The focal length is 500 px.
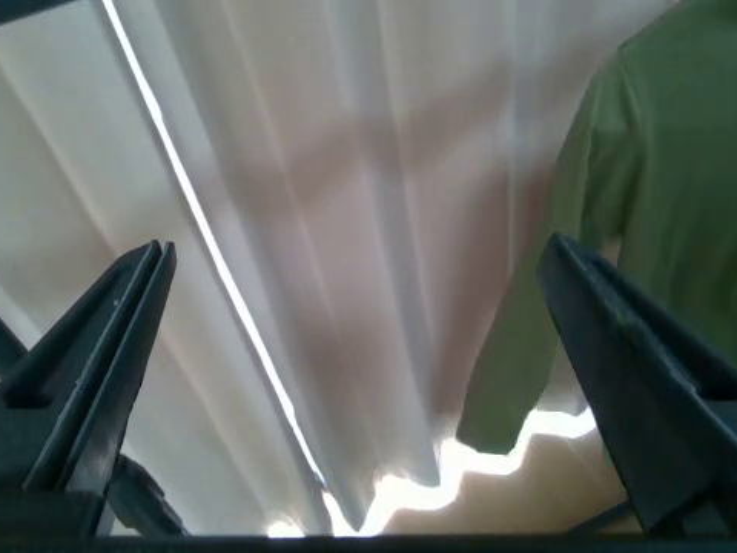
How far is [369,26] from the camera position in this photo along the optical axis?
0.497m

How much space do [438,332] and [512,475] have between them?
19.99 inches

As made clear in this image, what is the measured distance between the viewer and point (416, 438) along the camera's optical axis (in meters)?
0.999

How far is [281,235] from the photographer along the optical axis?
0.602m

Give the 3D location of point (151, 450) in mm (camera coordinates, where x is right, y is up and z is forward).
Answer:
(-333, -266, 726)

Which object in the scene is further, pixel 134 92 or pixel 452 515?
pixel 452 515

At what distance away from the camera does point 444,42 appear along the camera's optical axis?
539mm

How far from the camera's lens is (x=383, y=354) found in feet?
2.671

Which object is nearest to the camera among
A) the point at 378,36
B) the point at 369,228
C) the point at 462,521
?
the point at 378,36

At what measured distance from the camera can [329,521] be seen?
1060 millimetres

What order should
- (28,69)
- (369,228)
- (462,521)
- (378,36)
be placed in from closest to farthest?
1. (28,69)
2. (378,36)
3. (369,228)
4. (462,521)

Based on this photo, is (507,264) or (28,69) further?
(507,264)

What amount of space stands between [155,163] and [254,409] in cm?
43.5

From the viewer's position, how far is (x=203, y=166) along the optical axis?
505mm

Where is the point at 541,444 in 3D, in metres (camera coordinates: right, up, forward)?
(0.389, -0.384, 1.178)

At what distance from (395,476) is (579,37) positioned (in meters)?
0.895

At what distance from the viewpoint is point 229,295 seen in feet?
2.020

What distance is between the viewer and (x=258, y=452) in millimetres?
867

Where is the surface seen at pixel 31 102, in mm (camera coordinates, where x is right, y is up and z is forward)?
(-305, 158, 417)

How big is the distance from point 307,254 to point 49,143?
31.1 centimetres

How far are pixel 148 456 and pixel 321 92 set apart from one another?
59.1 centimetres

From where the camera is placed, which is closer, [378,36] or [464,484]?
[378,36]

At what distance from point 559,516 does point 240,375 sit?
0.764 meters
